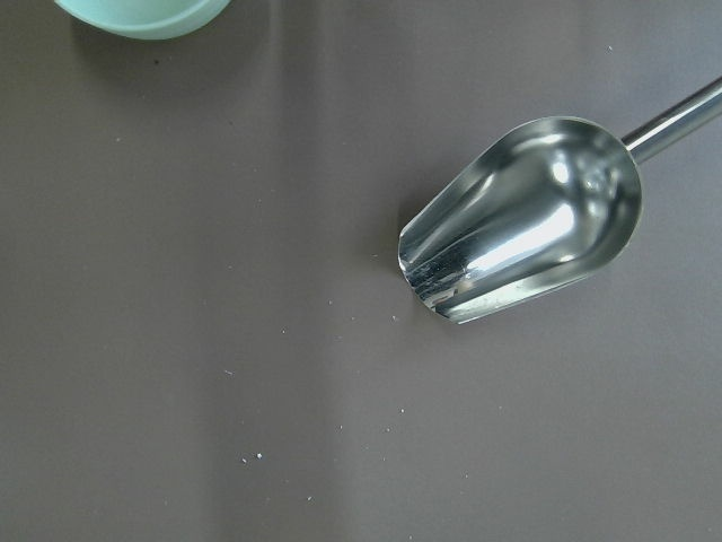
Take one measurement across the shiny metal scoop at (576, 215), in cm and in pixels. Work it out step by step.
Actual span ≈ 9.6 cm
Edge pixels: (540, 118), (597, 269)
Span in pixels = √((597 − 540)² + (269 − 118)²) = 161 px
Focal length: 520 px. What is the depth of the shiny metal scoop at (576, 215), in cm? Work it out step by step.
Distance = focal length × actual span / span in pixels = 520 × 9.6 / 161 = 31.0 cm
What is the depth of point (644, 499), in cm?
34.4
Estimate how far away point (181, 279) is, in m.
0.354
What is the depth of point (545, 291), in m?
0.324
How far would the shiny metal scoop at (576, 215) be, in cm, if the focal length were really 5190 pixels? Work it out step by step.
Distance = focal length × actual span / span in pixels = 5190 × 9.6 / 161 = 309.5 cm
